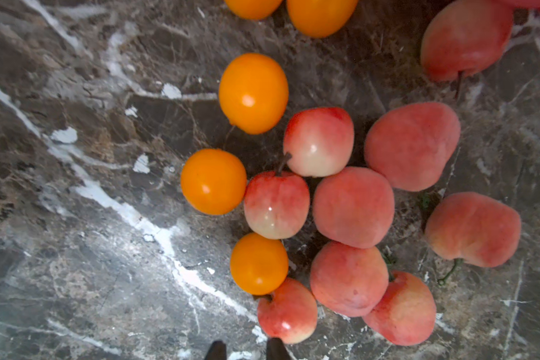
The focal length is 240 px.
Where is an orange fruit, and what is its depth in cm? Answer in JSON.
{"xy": [253, 89], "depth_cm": 10.6}
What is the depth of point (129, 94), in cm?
12.6
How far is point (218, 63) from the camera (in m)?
0.128
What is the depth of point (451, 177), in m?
0.164
